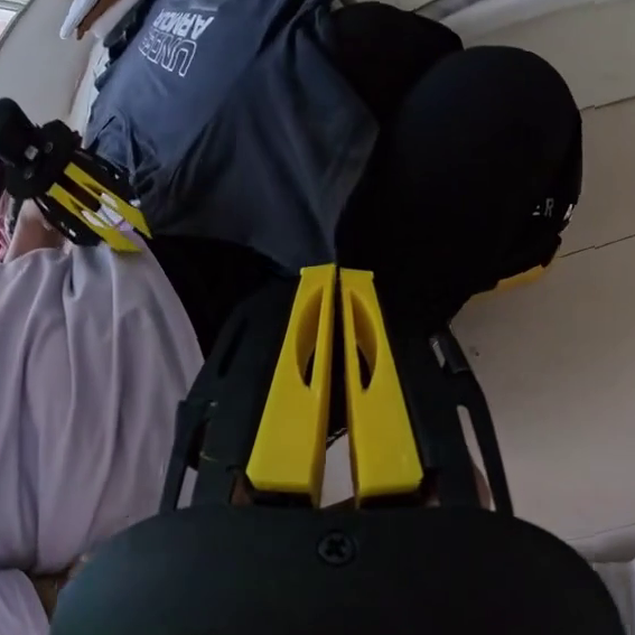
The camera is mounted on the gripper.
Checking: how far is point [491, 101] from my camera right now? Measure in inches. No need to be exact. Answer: Roughly 6 inches from the viewpoint.
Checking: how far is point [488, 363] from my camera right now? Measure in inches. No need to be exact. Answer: Roughly 24 inches from the viewpoint.
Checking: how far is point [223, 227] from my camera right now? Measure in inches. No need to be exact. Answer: Roughly 11 inches from the viewpoint.
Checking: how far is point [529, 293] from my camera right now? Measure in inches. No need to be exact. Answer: Roughly 22 inches from the viewpoint.
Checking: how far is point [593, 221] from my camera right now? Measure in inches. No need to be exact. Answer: Roughly 18 inches from the viewpoint.
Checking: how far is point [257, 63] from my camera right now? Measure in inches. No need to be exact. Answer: Roughly 9 inches from the viewpoint.
